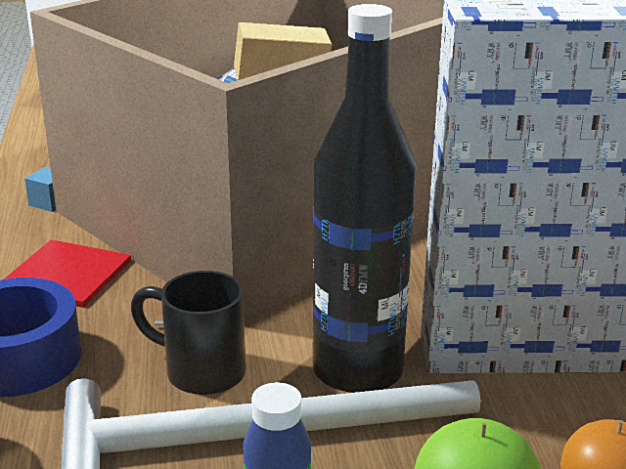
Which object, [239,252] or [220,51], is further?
[220,51]

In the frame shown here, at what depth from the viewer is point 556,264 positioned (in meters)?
0.774

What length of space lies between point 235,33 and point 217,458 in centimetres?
57.3

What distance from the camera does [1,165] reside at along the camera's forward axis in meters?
1.175

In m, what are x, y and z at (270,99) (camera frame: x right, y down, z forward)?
(-0.035, -0.111, 0.814)

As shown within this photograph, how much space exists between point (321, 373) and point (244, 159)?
0.610 ft

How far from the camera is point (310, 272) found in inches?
36.65

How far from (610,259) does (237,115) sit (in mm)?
313

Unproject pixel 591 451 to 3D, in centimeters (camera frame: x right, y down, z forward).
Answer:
(18.3, 14.3, 65.9)

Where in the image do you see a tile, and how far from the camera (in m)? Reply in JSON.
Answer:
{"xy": [73, 268], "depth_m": 0.955}

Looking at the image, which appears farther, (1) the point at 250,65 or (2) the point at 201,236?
(1) the point at 250,65

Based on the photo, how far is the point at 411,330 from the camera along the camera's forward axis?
2.880ft

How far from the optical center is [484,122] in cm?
71.6

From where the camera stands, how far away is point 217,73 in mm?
1146

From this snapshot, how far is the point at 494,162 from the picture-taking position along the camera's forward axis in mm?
732

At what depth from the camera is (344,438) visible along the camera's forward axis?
2.466ft

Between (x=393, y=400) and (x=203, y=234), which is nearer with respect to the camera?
(x=393, y=400)

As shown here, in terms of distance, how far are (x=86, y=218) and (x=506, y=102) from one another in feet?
1.616

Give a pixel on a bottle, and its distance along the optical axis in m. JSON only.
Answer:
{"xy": [363, 222], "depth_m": 0.725}
